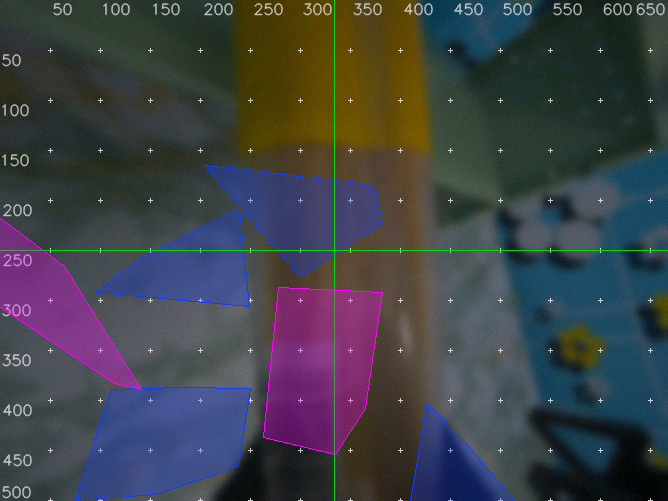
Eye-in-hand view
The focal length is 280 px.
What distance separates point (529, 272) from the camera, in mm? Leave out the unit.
614

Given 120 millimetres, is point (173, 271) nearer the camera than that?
no

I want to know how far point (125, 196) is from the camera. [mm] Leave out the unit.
212

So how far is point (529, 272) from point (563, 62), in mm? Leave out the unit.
439

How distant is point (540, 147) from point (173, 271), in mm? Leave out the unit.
410

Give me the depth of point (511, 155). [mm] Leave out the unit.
348

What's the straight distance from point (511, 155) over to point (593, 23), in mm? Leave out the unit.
151

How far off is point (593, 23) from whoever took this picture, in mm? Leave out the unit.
280

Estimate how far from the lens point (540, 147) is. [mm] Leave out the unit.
322

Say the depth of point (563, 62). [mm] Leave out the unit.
303

